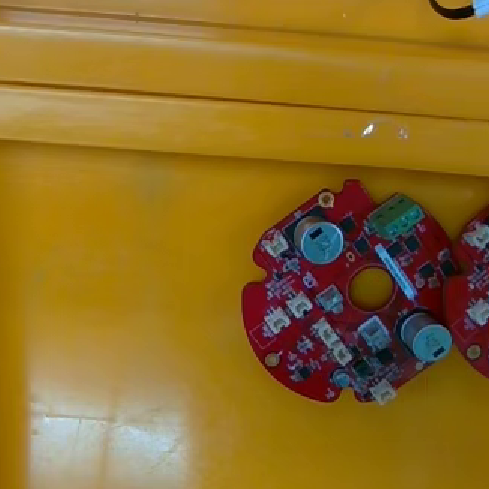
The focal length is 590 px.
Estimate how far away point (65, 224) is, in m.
0.24
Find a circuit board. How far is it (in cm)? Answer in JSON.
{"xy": [306, 327], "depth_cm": 24.2}
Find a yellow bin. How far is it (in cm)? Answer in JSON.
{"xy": [96, 83], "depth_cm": 16.0}
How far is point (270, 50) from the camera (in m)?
0.16
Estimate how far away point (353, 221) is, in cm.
23.2
